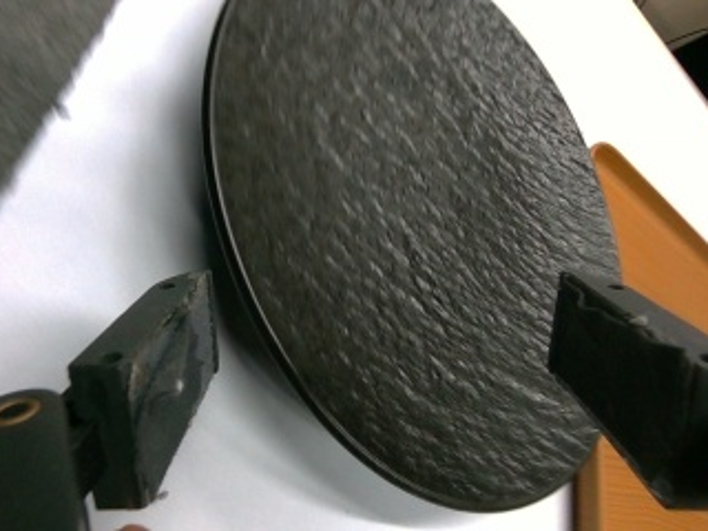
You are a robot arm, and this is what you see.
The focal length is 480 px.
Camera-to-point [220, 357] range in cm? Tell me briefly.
Point [220, 357] appears at a camera distance of 12.0 centimeters.
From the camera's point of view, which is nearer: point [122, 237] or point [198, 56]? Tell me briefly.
Checking point [122, 237] against point [198, 56], the one with less depth is point [122, 237].
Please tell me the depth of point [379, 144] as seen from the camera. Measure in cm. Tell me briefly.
Point [379, 144] sits 17.4 centimeters from the camera.
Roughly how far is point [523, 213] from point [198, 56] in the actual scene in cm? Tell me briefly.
The straight-line distance between point [523, 213] and point [198, 56] is 16.2 centimeters.
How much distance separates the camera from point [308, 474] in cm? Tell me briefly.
Point [308, 474] has a depth from the camera of 12.8 centimeters.
